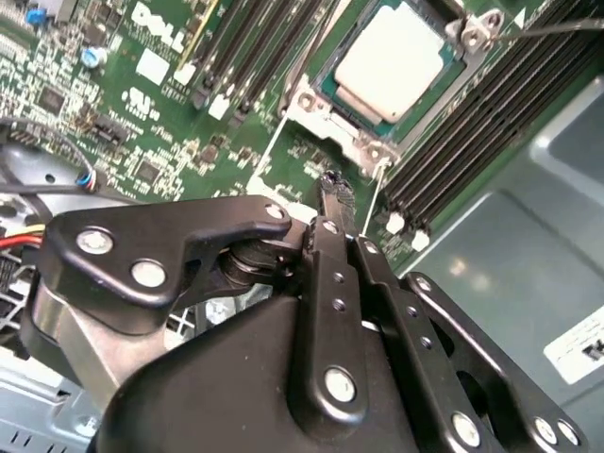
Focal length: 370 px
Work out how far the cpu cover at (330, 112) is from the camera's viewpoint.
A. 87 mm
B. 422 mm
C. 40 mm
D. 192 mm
D
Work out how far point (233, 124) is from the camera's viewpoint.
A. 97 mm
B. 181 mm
B
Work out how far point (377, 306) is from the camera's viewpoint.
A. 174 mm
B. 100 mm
B
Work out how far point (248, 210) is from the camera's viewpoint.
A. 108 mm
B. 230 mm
A
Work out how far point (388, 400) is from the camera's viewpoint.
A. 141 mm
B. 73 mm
B
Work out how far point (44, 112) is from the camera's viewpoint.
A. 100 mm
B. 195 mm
B
